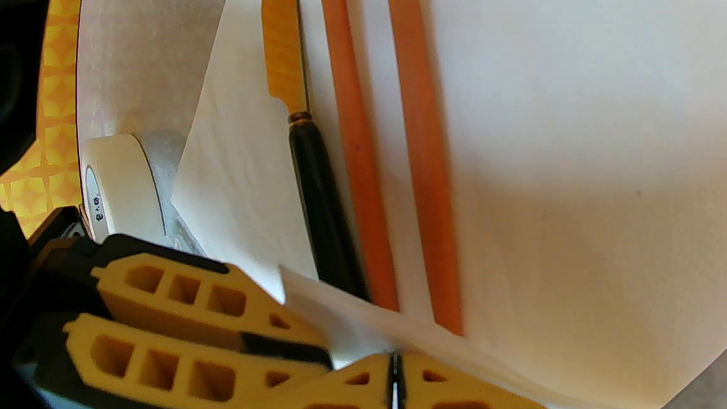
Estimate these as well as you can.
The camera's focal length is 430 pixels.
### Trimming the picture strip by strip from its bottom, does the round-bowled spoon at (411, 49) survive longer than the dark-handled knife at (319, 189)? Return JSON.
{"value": "yes"}

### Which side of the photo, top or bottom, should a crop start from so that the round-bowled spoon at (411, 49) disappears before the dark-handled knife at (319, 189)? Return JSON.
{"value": "top"}

